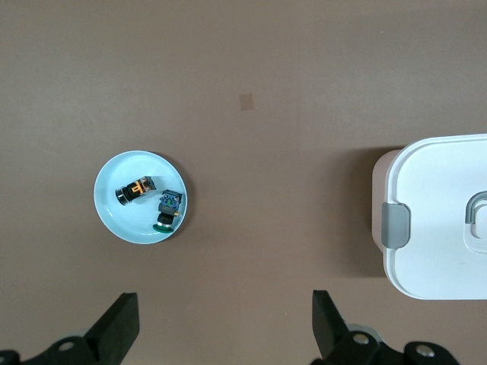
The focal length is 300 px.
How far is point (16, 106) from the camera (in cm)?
57.4
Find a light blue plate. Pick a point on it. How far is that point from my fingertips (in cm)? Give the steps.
Where the fingertips would meet: at (227, 297), depth: about 16.4 cm
Light blue plate: at (131, 220), depth: about 59.5 cm
Ahead = object depth - fingertip depth = 59.5 - 16.4 = 43.1 cm
Right of the fingertips: about -22.1 cm
Down from the fingertips: about 0.9 cm
Total distance = sqrt(ahead^2 + right^2 + down^2) = sqrt(43.1^2 + (-22.1)^2 + 0.9^2) = 48.4 cm
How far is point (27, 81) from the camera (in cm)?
56.5
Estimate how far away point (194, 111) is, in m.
0.554
